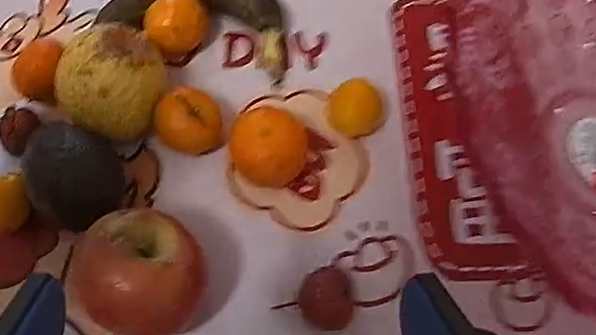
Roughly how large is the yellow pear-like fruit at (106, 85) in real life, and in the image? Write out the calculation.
True size ≈ 6.6 cm
Endpoints: (88, 129), (132, 29)
Size in pixels = √((132 − 88)² + (129 − 29)²) = 109 px
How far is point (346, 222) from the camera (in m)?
0.275
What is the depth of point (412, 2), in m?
0.345
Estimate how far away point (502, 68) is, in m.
0.278
